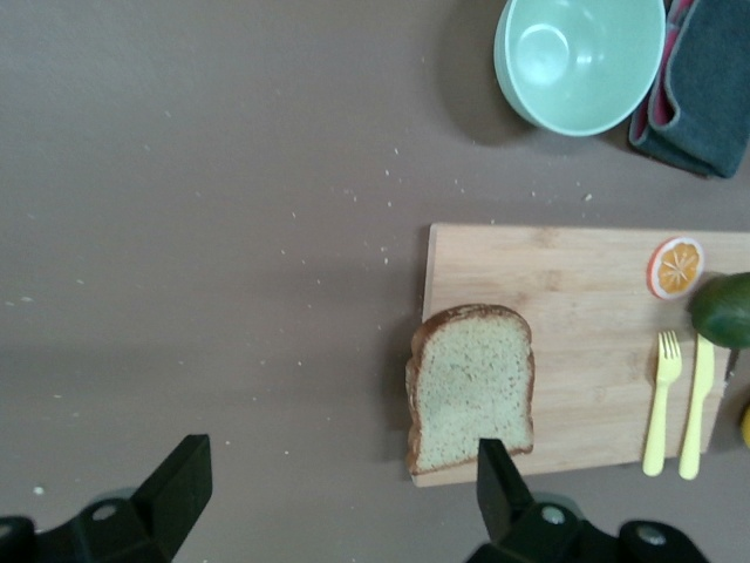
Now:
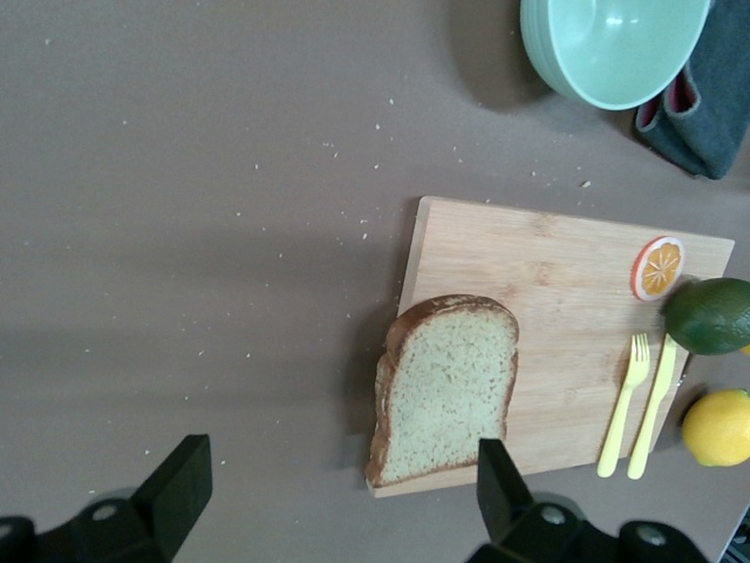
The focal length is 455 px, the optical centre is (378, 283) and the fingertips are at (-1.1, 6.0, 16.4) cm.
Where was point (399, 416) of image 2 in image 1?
[427, 411]
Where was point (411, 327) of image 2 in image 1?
[429, 334]
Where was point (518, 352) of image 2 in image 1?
[533, 352]
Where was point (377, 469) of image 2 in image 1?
[413, 459]
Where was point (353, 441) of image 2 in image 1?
[395, 436]
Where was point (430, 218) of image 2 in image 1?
[438, 241]
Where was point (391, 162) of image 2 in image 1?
[402, 199]
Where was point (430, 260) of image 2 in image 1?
[442, 277]
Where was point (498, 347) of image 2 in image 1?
[512, 349]
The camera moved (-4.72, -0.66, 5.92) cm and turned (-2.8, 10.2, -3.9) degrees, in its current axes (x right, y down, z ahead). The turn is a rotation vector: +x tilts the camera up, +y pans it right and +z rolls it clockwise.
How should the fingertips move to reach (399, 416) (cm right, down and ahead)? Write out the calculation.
Match in image 1: (427, 411)
Lens distortion: small
With the camera's turn undone = (427, 411) rotated by (2.8, -10.2, 3.9) degrees = (338, 387)
Disparity in x = 338 - 399 = -61 px
Pixels from centre = 338 - 378 = -40 px
Depth = (focal length * move right - pixels from centre * move ahead) / disparity = (455 * (-4.72) - (-40) * 5.92) / (-61) = (-2147.6 - (-236.8)) / (-61) = -1910.8 / (-61) = 31.3 cm
Right of the camera = (x - centre x) * depth / focal length = (399 - 378) * 31.3 / 455 = 1.4 cm
Down from the camera = (y - centre y) * depth / focal length = (416 - 283) * 31.3 / 455 = 9.1 cm
From the fingertips = (right, down, depth) - fingertips = (1.4, 9.1, 31.3) - (-1.1, 6.0, 16.4) = (2.5, 3.1, 14.9) cm
Between the fingers? no
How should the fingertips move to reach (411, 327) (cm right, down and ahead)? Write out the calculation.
Match in image 1: (429, 334)
Lens distortion: small
With the camera's turn undone = (429, 334) rotated by (2.8, -10.2, 3.9) degrees = (345, 312)
Disparity in x = 345 - 411 = -66 px
Pixels from centre = 345 - 378 = -33 px
Depth = (focal length * move right - pixels from centre * move ahead) / disparity = (455 * (-4.72) - (-33) * 5.92) / (-66) = (-2147.6 - (-195.36)) / (-66) = -1952.24 / (-66) = 29.6 cm
Right of the camera = (x - centre x) * depth / focal length = (411 - 378) * 29.6 / 455 = 2.1 cm
Down from the camera = (y - centre y) * depth / focal length = (327 - 283) * 29.6 / 455 = 2.9 cm
From the fingertips = (right, down, depth) - fingertips = (2.1, 2.9, 29.6) - (-1.1, 6.0, 16.4) = (3.2, -3.1, 13.2) cm
Between the fingers? no
